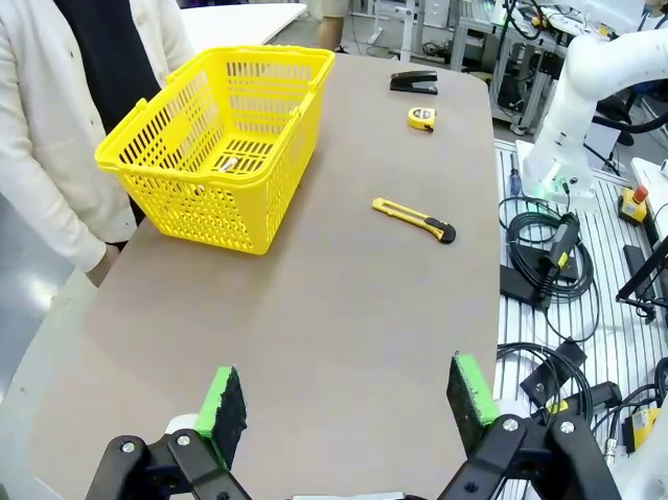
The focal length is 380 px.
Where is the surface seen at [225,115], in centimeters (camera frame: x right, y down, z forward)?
(-21.3, -26.5, 69.2)

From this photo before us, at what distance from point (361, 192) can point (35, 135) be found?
1.853 ft

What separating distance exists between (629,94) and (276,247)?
3131 millimetres

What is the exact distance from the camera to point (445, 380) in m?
0.44

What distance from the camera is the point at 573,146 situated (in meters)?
0.75

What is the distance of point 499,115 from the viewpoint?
2153 mm

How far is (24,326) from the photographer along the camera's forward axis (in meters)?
1.39

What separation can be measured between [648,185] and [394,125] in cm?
77.7

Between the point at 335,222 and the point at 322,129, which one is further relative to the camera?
the point at 322,129

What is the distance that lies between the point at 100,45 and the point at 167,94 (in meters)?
0.15

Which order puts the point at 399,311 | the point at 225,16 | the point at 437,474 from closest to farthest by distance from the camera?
the point at 437,474
the point at 399,311
the point at 225,16

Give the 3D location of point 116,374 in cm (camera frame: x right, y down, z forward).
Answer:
(-29.6, 16.9, 43.7)

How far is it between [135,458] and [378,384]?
393 mm

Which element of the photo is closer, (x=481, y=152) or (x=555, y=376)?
(x=555, y=376)

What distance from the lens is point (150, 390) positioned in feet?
1.40

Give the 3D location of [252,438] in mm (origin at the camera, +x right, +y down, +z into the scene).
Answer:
(-95, 221, 398)

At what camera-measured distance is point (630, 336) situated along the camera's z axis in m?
0.61

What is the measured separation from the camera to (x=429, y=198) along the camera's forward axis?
634mm

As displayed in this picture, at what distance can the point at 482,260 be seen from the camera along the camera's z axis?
0.56 metres

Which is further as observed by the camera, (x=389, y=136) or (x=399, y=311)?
(x=389, y=136)

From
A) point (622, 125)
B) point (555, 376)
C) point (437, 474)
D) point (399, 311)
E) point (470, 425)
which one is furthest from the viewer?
point (622, 125)

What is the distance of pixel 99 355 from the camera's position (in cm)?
45.1

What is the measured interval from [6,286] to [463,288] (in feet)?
7.36
